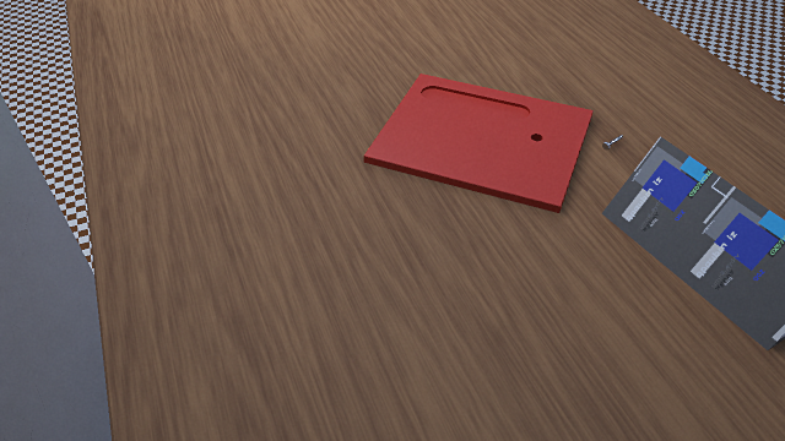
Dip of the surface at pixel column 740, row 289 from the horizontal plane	53°
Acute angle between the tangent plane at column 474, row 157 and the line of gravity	90°
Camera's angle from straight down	45°
